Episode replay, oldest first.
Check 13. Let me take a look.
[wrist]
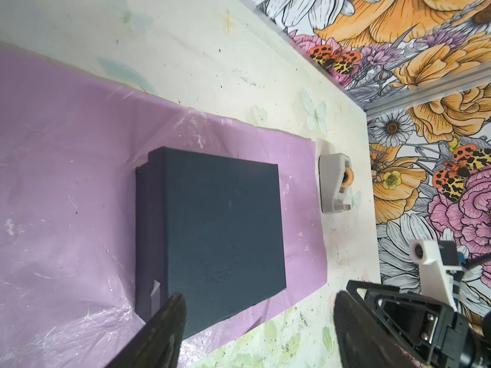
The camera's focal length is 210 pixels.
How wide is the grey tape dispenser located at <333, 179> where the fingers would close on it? around 6.5 cm
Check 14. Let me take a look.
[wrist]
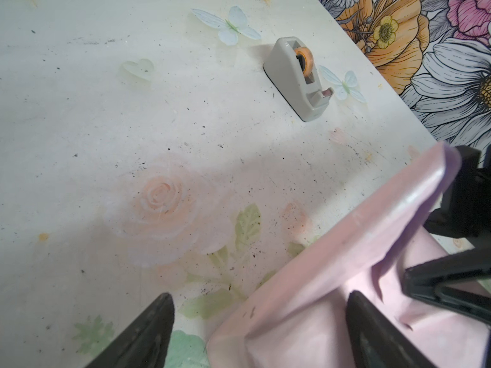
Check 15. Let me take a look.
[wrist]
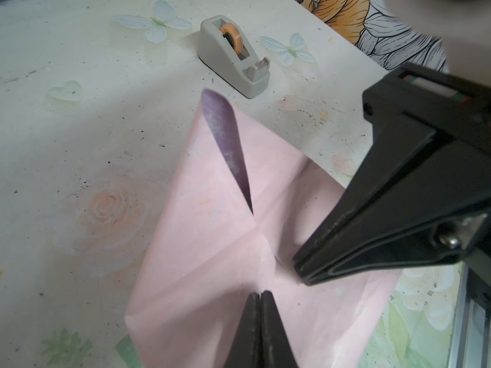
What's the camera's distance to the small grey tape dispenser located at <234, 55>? around 31.6 cm
